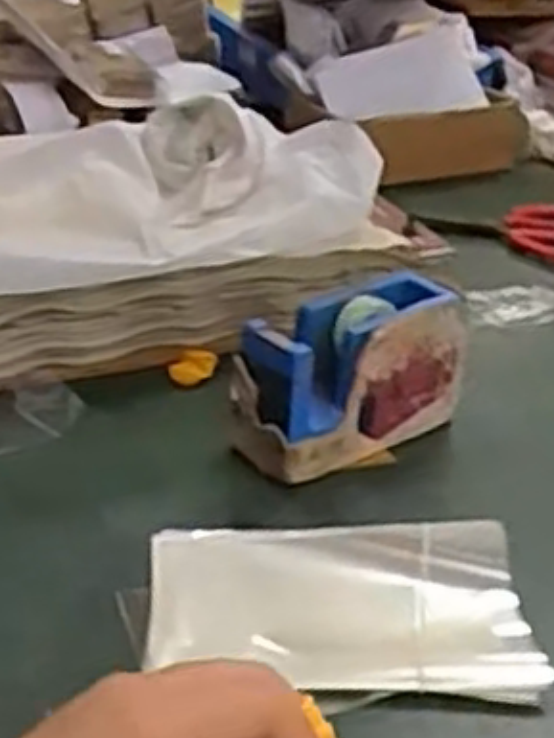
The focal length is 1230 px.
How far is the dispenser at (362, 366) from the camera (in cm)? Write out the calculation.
Edges: (230, 415), (466, 334)
Physical span ~ 13.9 cm
Apparent span = sqrt((466 - 230)**2 + (415 - 334)**2) = 250 px
Depth = focal length * physical span / apparent span = 1230 * 13.9 / 250 = 68.4 cm
